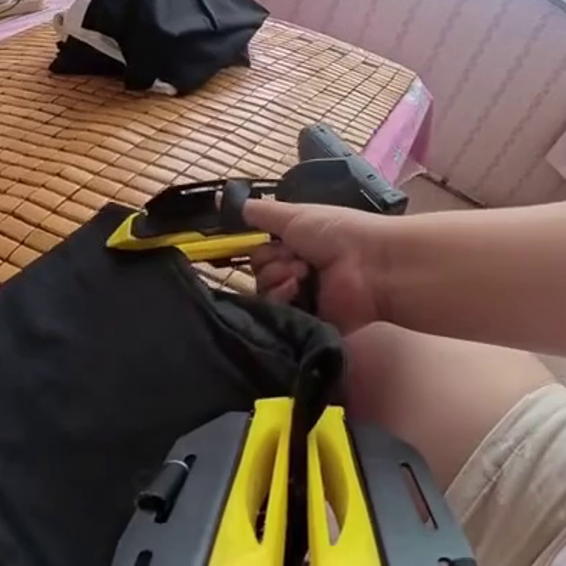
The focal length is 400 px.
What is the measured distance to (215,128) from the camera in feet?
1.790

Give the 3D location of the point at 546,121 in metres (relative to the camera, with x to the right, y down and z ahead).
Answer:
(0.936, -0.660, 1.275)

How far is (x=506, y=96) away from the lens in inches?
51.44

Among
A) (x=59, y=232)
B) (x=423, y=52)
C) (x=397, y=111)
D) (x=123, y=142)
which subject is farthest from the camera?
(x=423, y=52)

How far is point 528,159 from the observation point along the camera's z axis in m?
1.409

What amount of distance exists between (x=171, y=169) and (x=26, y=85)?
0.384 m

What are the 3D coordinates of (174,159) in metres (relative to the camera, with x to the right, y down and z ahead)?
(-0.130, -0.153, 0.481)

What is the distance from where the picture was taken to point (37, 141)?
0.478 metres

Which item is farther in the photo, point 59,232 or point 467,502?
point 59,232

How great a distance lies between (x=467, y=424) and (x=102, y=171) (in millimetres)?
451

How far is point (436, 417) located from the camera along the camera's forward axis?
0.250 meters

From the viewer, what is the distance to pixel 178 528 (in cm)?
6.8

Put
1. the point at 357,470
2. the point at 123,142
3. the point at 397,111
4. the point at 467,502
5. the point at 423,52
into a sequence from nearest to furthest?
the point at 357,470
the point at 467,502
the point at 123,142
the point at 397,111
the point at 423,52

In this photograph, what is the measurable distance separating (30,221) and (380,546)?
0.437 metres

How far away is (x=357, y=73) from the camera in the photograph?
814 mm

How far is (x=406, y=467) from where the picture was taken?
0.282 ft

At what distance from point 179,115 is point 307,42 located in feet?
1.666

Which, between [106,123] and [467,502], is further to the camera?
[106,123]

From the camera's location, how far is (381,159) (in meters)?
0.612

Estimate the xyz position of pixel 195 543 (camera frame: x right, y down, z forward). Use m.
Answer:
(-0.018, 0.048, 0.064)

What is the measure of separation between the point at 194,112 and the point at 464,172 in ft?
4.478

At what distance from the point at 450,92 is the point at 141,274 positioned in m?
1.515
